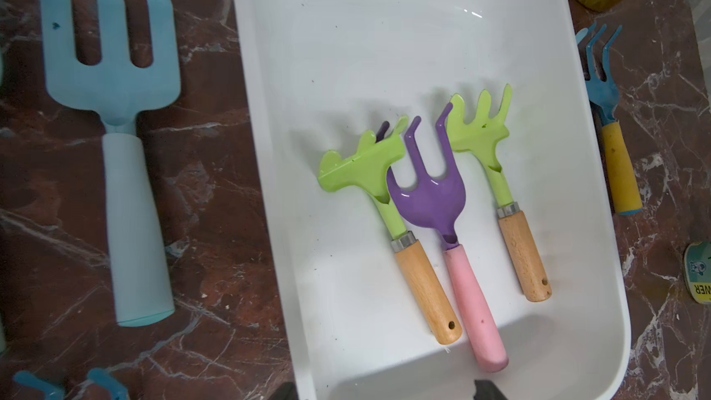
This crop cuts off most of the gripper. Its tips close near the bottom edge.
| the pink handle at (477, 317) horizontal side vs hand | Right. |
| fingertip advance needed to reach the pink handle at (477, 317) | 11.2 cm. |
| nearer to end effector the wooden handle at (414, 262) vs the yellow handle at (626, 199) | The wooden handle. |
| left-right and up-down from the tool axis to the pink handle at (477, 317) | 7.4 cm to the right, 6.8 cm down. |
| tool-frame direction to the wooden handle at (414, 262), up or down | Down. |
